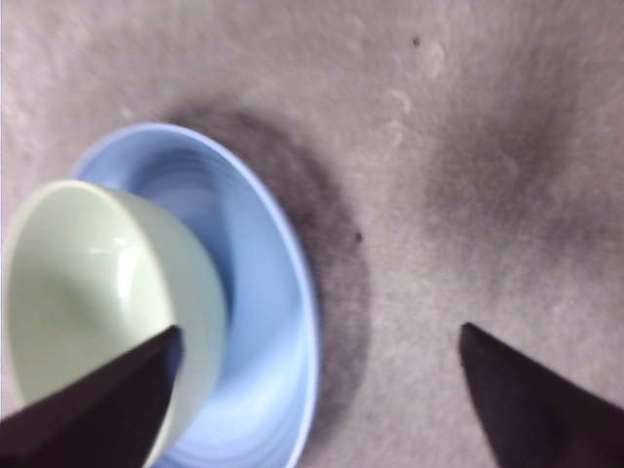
the bowl at pixel (88, 283)/the plate at pixel (263, 322) closer to jaws = The plate.
